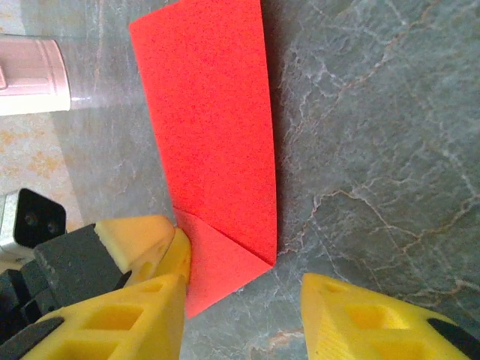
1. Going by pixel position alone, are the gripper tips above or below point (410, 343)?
In the shot, the gripper tips are above point (410, 343).
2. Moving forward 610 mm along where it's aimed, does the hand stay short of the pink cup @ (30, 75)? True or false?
False.
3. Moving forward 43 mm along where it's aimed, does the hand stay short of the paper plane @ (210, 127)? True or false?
True.
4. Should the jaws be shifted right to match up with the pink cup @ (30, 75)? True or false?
False.
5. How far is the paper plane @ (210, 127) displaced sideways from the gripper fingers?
In the left-right direction, the paper plane @ (210, 127) is displaced from the claw by 15 mm to the left.
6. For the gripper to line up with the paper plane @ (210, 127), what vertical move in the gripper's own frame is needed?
In the tool frame, the up-or-down offset from the tool line to the paper plane @ (210, 127) is 35 mm up.
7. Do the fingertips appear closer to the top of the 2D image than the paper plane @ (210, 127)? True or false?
False.
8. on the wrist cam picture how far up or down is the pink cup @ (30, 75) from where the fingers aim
On the wrist cam picture, the pink cup @ (30, 75) is away from where the fingers aim, vertically, by 31 mm up.
